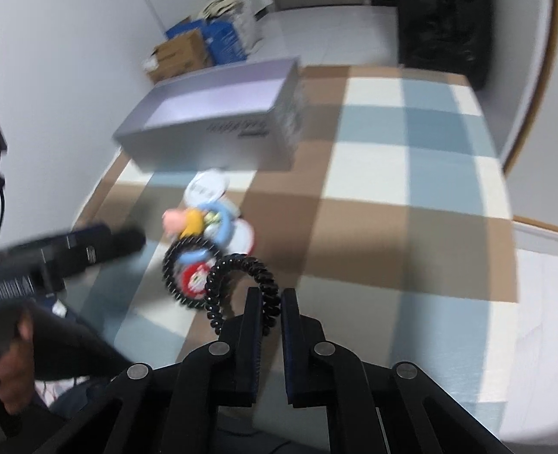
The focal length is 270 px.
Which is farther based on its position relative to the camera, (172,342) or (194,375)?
(172,342)

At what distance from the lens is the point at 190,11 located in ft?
3.655

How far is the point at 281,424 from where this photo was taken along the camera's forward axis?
0.119 metres

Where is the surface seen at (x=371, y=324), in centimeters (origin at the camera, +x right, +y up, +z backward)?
(5.3, -5.6, -13.9)

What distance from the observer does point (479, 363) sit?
0.105 meters

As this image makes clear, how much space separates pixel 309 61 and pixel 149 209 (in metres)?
1.259

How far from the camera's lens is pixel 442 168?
17.9 cm

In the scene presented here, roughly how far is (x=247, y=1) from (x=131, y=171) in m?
1.521

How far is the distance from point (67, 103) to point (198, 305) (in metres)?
1.058

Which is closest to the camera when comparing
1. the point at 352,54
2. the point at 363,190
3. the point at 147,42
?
the point at 363,190

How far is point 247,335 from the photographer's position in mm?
86

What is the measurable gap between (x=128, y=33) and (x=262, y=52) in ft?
2.593

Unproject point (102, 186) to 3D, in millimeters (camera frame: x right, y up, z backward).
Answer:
(-228, 53, -287)

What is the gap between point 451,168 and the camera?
17.7 centimetres

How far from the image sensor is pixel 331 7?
165.6cm

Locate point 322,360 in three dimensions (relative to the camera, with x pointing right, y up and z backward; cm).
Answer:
(1.3, -4.0, -7.2)

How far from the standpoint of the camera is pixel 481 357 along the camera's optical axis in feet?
0.349

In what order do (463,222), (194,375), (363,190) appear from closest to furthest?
(194,375)
(463,222)
(363,190)

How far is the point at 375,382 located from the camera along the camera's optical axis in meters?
0.066

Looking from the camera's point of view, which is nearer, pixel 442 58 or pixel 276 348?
pixel 276 348

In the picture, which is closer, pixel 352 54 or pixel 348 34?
pixel 352 54

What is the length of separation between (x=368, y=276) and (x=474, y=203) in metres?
0.100

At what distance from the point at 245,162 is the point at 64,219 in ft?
3.278
